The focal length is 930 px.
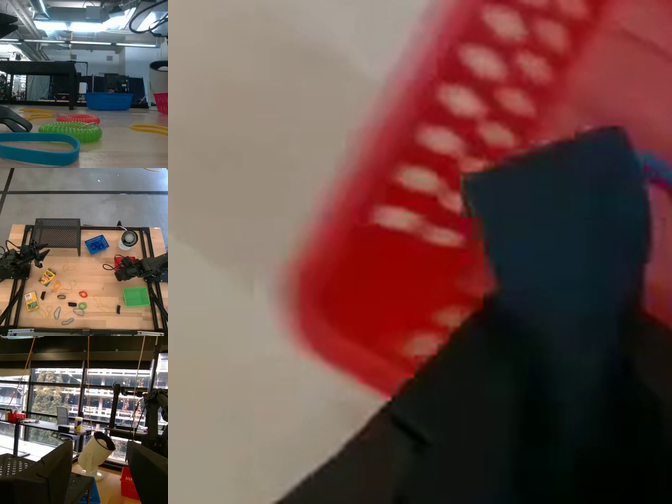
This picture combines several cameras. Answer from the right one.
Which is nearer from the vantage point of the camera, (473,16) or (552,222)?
(552,222)

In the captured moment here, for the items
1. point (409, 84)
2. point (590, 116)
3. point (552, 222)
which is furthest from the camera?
point (590, 116)

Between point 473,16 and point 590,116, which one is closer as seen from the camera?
point 473,16

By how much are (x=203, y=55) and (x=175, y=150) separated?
2.1 cm

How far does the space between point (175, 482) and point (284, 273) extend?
0.05m

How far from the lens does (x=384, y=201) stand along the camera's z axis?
135 mm

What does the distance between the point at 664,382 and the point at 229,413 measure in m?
0.13

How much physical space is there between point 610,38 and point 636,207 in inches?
3.31

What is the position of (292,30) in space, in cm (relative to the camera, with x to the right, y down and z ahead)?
(-2.6, -4.6, 19.2)

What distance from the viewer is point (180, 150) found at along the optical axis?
195 millimetres

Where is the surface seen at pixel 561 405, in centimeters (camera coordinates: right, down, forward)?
(1.4, 1.5, 9.1)

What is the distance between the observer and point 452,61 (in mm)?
133

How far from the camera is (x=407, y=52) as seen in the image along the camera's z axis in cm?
18.8

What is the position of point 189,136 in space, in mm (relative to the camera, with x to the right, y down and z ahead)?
(-47, -24, 195)

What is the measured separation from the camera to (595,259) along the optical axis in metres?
0.10

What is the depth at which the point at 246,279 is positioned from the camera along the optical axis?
192 millimetres

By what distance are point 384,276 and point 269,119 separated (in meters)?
0.06

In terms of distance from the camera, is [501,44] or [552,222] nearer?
[552,222]

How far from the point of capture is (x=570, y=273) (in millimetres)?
97

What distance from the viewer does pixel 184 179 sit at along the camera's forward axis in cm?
19.5

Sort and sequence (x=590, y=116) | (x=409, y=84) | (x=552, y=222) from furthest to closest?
(x=590, y=116), (x=409, y=84), (x=552, y=222)

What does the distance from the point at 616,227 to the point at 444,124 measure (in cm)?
4.7

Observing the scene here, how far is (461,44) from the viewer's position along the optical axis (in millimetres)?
132
